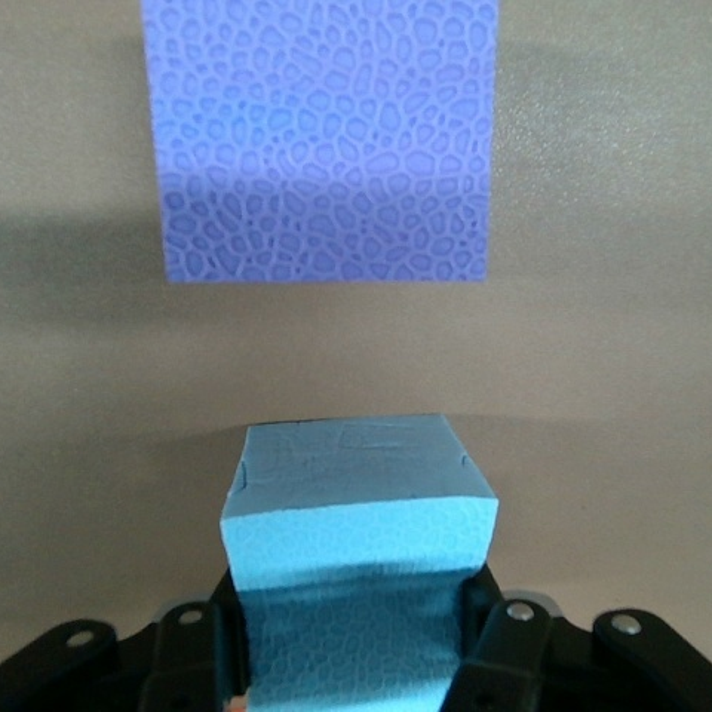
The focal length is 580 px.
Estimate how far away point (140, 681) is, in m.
0.090
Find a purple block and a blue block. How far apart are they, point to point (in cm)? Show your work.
Purple block: at (321, 135), depth ~ 9.9 cm
Blue block: at (358, 527), depth ~ 12.0 cm
Offset across the image ~ 7.4 cm
Depth offset = 12.0 - 9.9 = 2.1 cm
Total distance = sqrt(offset across the image**2 + depth offset**2) = sqrt(7.4**2 + 2.1**2) = 7.7 cm
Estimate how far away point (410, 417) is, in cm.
17.6
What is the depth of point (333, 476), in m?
0.133
